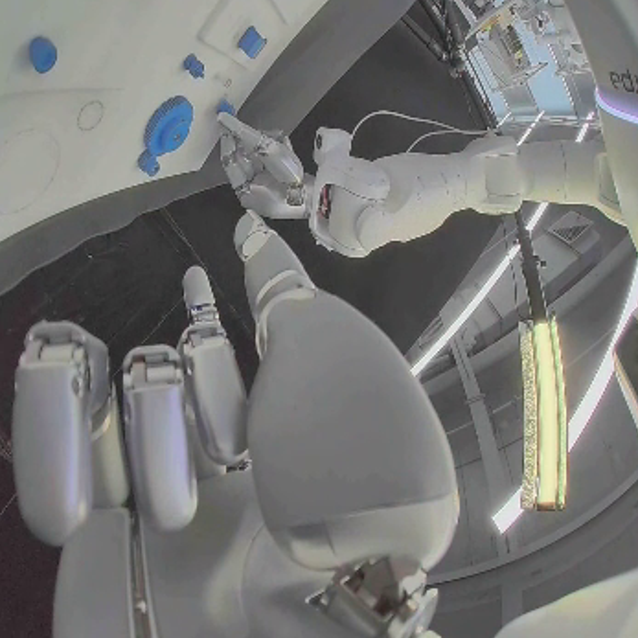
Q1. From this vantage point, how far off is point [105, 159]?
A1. 15.9 centimeters

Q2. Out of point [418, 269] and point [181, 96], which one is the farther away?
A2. Point [418, 269]

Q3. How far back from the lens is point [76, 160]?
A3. 12.4 centimeters

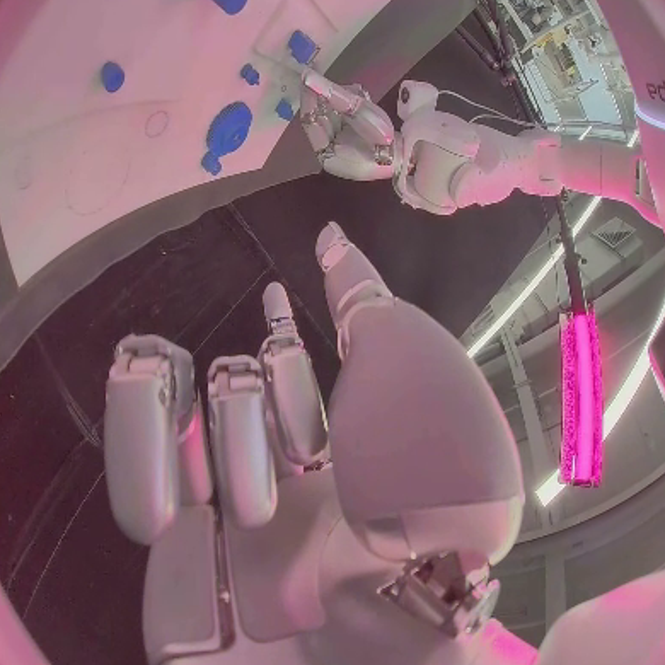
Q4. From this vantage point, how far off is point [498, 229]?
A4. 106.9 centimeters

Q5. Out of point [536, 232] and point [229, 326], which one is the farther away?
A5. Point [536, 232]

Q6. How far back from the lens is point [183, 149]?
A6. 19.3 centimeters

